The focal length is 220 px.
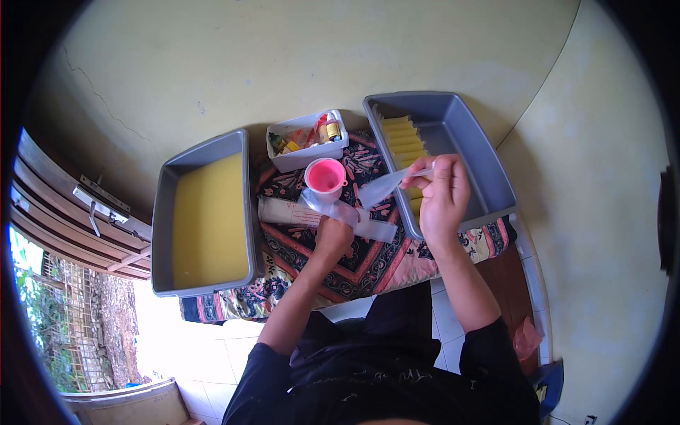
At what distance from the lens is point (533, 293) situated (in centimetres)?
73.8

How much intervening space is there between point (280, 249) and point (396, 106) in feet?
1.554

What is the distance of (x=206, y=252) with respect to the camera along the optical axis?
441mm

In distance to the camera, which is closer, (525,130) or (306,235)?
(306,235)

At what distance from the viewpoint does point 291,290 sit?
1.323 ft

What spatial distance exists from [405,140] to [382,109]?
10.2 cm

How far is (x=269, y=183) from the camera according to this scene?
0.551m

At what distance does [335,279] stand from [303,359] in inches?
10.00

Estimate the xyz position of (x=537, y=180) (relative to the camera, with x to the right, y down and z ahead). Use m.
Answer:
(0.887, -0.186, 0.682)

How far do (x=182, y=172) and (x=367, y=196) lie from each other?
560mm

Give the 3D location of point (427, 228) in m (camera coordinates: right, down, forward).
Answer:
(0.107, 0.009, 0.262)

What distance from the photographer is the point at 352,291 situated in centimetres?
46.3

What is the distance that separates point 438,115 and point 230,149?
0.617 metres

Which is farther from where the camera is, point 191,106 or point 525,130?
point 525,130

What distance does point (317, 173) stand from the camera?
1.583 feet

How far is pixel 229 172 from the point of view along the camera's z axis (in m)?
0.539

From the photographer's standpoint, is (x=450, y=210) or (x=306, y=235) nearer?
(x=450, y=210)

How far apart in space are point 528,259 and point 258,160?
4.205ft

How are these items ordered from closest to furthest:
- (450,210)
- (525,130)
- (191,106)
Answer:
(450,210)
(191,106)
(525,130)

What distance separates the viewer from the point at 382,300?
0.635m

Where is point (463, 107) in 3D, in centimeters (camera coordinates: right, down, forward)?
(34.7, -32.7, 49.6)

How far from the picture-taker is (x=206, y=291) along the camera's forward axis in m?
0.344

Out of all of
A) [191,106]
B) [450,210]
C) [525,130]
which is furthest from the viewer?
[525,130]
